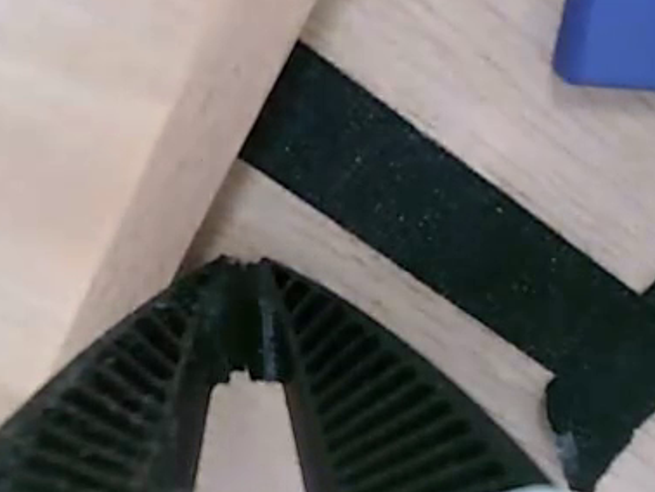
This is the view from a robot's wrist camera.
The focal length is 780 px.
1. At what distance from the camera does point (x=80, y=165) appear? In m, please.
about 0.111 meters
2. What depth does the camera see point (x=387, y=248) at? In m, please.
about 0.121 meters
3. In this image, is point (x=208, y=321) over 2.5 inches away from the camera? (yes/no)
yes
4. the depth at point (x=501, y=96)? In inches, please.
about 4.3 inches
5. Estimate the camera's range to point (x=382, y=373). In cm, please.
about 10.2 centimeters
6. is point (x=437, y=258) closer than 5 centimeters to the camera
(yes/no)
no
